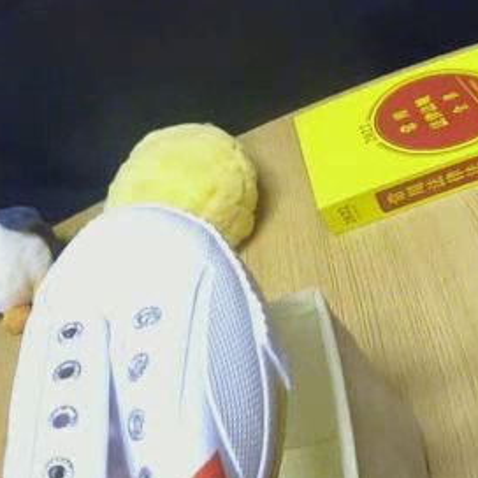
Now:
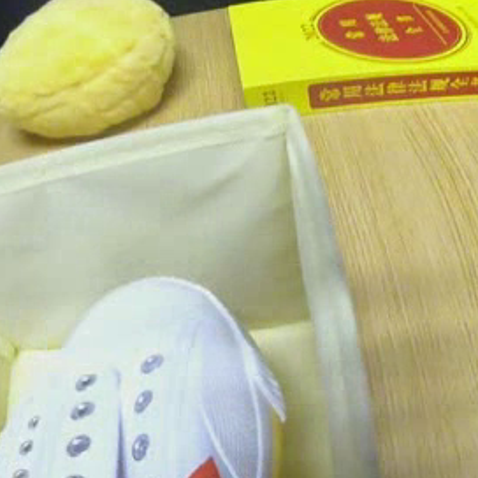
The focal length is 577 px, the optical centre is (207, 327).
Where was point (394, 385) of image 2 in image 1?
[477, 466]
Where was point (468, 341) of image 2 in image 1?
out of view
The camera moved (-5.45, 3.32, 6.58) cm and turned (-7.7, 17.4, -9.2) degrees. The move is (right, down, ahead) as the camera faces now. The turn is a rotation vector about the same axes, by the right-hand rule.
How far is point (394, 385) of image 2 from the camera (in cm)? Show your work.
Same point in image 1: (477, 466)
Lens distortion: too large to triangulate
Estimated depth ≈ 30.5 cm
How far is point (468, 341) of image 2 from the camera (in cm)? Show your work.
Same point in image 1: out of view, so can't triangulate
Estimated depth ≈ 30.9 cm
